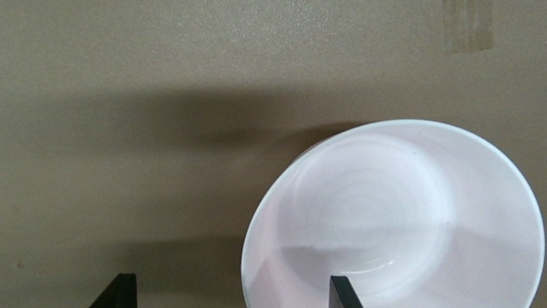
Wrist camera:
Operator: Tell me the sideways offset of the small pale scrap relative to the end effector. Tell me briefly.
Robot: Estimate: 4.2in to the right.
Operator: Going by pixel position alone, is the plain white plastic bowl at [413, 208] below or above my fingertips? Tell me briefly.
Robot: In the photo, the plain white plastic bowl at [413, 208] is above the fingertips.
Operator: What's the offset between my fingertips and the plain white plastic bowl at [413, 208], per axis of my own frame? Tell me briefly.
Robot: About 3.5in to the right, 1.2in up and 0.7in forward.
